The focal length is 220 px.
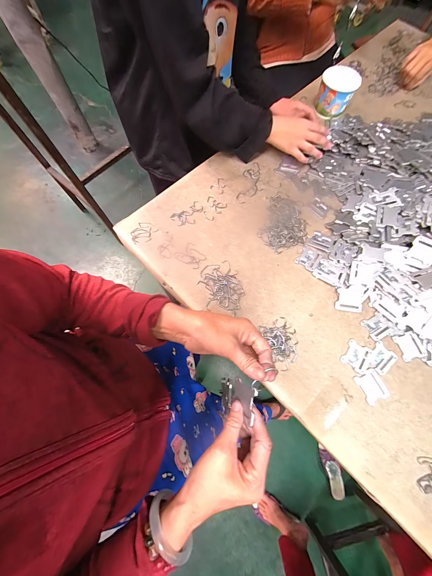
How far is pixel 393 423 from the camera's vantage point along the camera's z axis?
1.244 ft

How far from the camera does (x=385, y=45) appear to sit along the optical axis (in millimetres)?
744

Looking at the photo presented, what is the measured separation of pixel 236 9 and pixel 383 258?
588mm

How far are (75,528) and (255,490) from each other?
163 millimetres

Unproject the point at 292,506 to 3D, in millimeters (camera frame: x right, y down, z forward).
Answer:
(343, 975, 986)

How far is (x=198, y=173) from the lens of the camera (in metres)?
0.54

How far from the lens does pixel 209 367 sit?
1191mm

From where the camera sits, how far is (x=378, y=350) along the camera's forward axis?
0.42m

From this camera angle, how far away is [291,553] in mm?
704

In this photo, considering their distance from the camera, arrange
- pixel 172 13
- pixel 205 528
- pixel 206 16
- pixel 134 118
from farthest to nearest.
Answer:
pixel 205 528 > pixel 134 118 > pixel 206 16 > pixel 172 13

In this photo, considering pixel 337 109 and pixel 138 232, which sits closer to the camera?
pixel 138 232

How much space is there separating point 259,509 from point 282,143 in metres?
1.35

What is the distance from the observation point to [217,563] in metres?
0.91

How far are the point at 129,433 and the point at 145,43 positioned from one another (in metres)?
0.60

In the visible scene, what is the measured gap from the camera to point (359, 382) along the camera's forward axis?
39.8 centimetres

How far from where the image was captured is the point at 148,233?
48.2 centimetres

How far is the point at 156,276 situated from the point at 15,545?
36.4 centimetres

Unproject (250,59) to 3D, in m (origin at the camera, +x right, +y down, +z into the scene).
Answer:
(0.083, -0.552, 0.534)

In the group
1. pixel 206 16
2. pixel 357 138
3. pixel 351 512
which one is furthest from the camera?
pixel 351 512

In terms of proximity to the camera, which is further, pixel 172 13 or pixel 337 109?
pixel 337 109

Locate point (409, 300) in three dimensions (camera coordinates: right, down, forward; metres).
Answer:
(0.368, 0.023, 0.418)

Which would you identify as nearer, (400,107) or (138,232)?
(138,232)

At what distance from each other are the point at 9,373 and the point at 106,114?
2036 millimetres
